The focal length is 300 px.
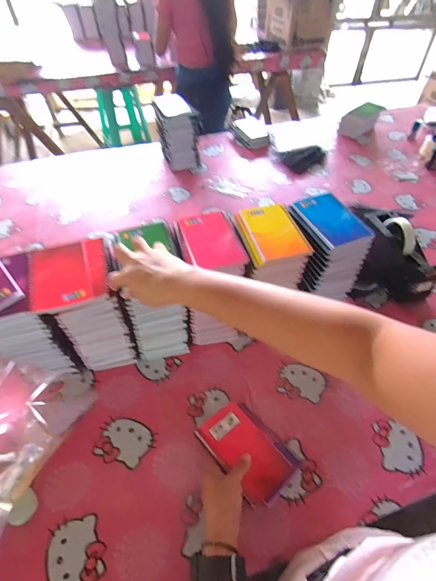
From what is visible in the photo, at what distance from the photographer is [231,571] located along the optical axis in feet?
1.068

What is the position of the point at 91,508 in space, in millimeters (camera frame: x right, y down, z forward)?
(-183, 316, 431)

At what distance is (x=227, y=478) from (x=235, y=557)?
84mm

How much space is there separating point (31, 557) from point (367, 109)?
158.1 centimetres

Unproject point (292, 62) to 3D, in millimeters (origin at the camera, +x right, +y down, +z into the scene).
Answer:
(480, -1469, 2021)

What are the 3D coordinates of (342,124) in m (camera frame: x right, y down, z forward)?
(0.474, -0.630, 1.181)

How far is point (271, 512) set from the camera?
1.390 feet

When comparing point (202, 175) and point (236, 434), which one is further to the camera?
point (202, 175)

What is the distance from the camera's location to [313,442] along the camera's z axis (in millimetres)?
485

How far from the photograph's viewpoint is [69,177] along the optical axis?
1.018 m

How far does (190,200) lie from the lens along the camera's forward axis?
0.895 metres

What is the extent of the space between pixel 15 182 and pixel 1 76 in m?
1.036

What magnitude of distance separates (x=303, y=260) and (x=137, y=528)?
0.460m

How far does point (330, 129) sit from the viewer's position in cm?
145.2

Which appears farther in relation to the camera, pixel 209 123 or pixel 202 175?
pixel 209 123

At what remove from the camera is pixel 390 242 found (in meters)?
0.646

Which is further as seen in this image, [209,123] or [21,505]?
[209,123]

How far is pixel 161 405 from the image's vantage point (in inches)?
20.64

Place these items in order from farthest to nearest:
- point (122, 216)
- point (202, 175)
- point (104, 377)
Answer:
point (202, 175), point (122, 216), point (104, 377)

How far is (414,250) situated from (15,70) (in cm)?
200.0

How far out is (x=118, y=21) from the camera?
163.4 cm

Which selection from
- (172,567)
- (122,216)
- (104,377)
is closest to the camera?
(172,567)

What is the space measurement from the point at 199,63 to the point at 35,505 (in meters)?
1.859
